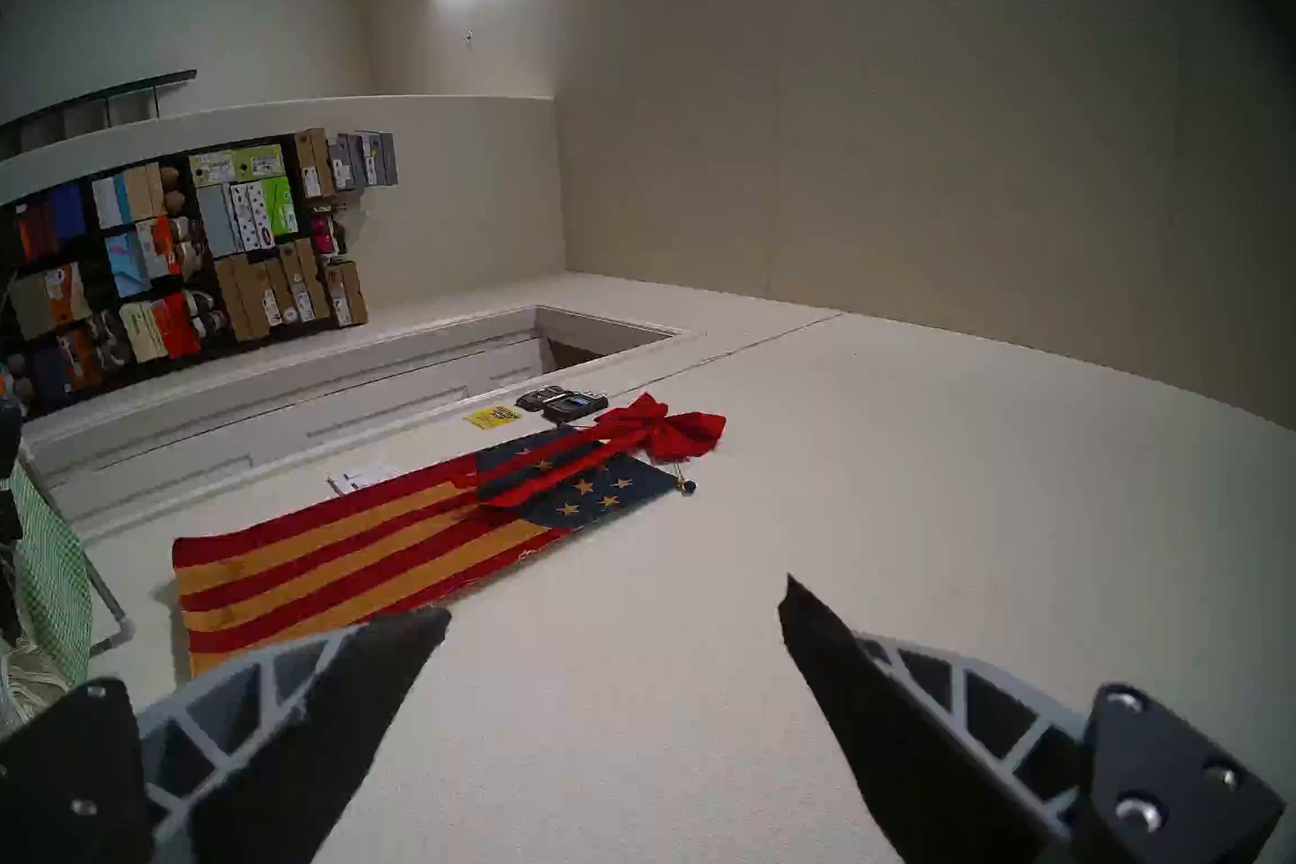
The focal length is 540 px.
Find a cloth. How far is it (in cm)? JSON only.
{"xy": [398, 543], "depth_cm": 77.9}
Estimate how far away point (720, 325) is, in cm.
181.4
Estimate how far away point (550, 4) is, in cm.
238.5
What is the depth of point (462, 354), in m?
2.067
